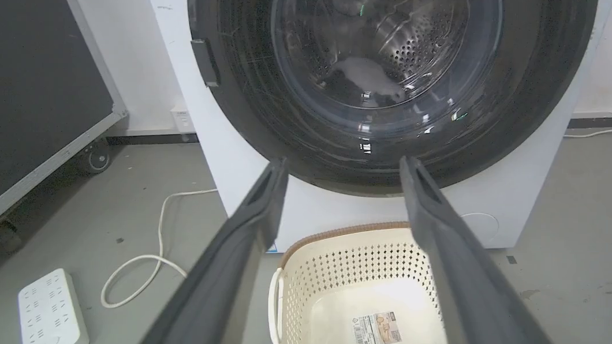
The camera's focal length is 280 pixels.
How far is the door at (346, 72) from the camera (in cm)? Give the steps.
Real size ≈ 48.1 cm
Edge pixels: (201, 72), (575, 72)
Size in pixels = 575 - 201 = 374 px
Distance from the camera = focal length · real size / size in pixels = 280 · 48.1 / 374 = 36.0 cm
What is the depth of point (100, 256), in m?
0.689
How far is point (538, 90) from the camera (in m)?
0.360
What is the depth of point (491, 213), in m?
0.553
